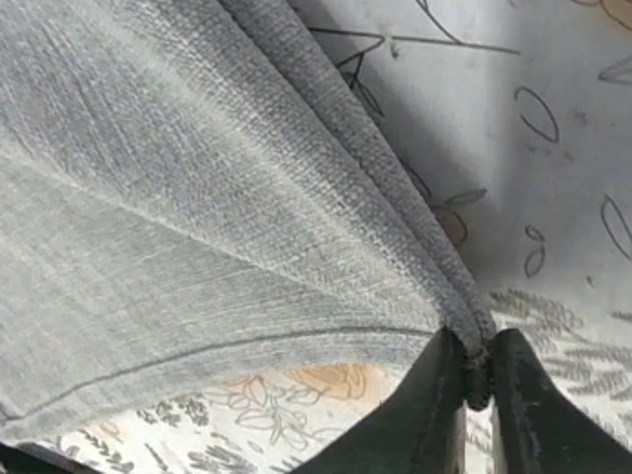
what is distance of the spot at pixel column 518, row 37 to the camera
(Unit: inches) A rough figure will do. Return JSON.
Answer: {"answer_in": 5}
What's nearer the camera in this picture, the spot at pixel column 175, row 296 or the spot at pixel column 315, row 311? Return JSON.
Answer: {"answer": "spot at pixel column 315, row 311"}
Which is closer: the spot at pixel column 393, row 258, the spot at pixel column 494, row 4? Return JSON.
Answer: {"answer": "spot at pixel column 494, row 4"}
How far back from the lens is the spot at pixel column 445, row 158, in inches? A rough figure will do. Return JSON.
Answer: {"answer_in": 6}
Tell me how far into the scene the spot at pixel column 195, row 31 sits, measured from the camera. (Unit: inches) A rough figure will do. Return JSON.
Answer: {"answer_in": 6}
What's the spatial distance between the spot at pixel column 195, row 31 and the spot at pixel column 175, row 296, in inches? A rough figure will do. Return JSON.
Answer: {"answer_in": 3}
Roughly how far is the spot at pixel column 445, row 158 from the spot at pixel column 518, row 37 in the actual scene, in inches? A rough figure will do. Return JSON.
Answer: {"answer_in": 1}
